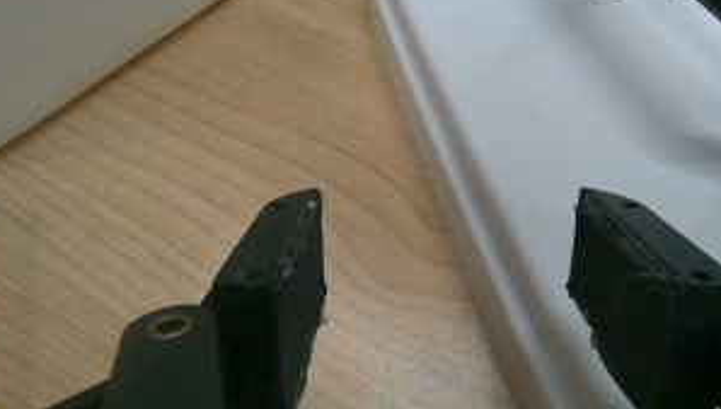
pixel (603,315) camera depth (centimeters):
8
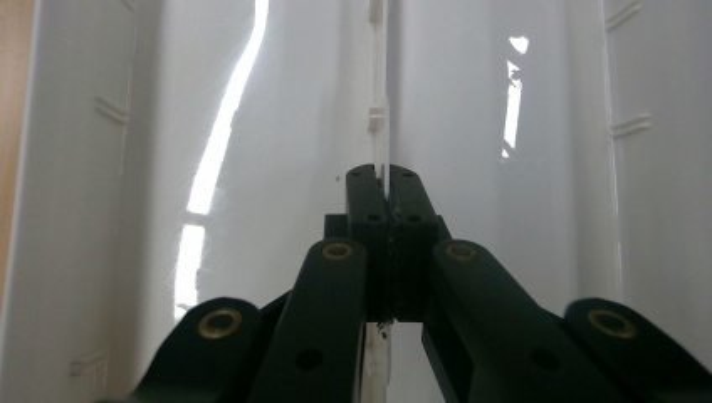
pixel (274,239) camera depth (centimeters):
17
